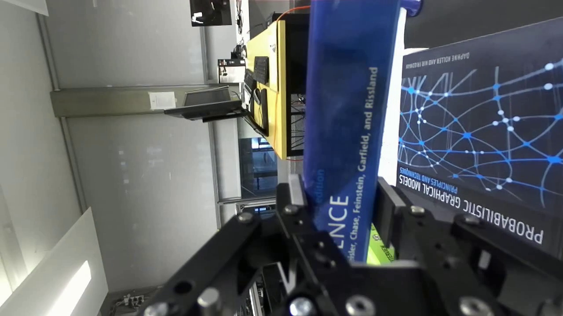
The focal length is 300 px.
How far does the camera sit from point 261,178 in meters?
4.401

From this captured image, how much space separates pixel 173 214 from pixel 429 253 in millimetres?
4440

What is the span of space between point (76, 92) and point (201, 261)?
13.943 ft

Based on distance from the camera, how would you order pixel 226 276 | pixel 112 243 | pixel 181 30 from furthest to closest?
pixel 112 243 > pixel 181 30 > pixel 226 276

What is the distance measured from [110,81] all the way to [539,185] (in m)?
4.250

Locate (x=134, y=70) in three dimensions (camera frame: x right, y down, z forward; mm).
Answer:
(-1762, -1088, 3729)

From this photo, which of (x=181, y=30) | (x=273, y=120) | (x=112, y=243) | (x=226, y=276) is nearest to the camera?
(x=226, y=276)

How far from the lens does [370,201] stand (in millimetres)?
142

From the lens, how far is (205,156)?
162.35 inches

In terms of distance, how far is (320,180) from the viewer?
14.0 centimetres

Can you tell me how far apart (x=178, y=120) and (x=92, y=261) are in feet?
6.185

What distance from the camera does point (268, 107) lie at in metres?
1.640

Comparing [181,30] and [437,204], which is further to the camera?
[181,30]

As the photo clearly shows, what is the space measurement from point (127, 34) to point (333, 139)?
4.203 metres

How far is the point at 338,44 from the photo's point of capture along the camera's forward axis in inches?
4.77

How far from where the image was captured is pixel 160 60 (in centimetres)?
376.1

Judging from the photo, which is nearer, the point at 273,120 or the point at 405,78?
the point at 405,78

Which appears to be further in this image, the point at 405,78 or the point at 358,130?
the point at 405,78

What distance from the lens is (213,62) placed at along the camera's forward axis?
12.791 feet

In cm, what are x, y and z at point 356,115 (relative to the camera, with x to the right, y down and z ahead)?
(3.4, -1.8, 13.0)

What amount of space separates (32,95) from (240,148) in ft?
7.786

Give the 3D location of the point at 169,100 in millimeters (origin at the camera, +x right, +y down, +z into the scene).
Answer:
(-1344, -716, 3777)

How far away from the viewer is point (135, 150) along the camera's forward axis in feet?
12.863
